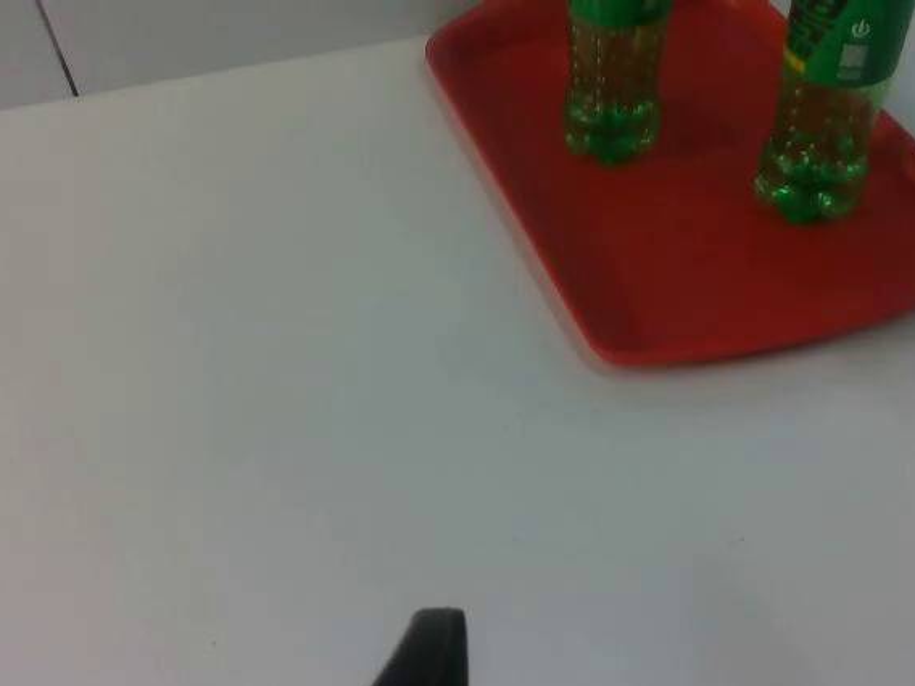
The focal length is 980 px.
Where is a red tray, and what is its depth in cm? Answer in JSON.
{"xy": [670, 269], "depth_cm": 56.5}
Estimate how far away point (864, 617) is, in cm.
42.8
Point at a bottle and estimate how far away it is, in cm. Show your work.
Location: (843, 52)
Opposite edges: (779, 92), (876, 116)
Apparent size = √((876 − 779)² + (116 − 92)²) = 100 px
Real size ≈ 5.3 cm
Distance from the camera = focal length × real size / apparent size = 980 × 5.3 / 100 = 51.9 cm
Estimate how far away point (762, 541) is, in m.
0.452
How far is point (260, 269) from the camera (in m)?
0.576
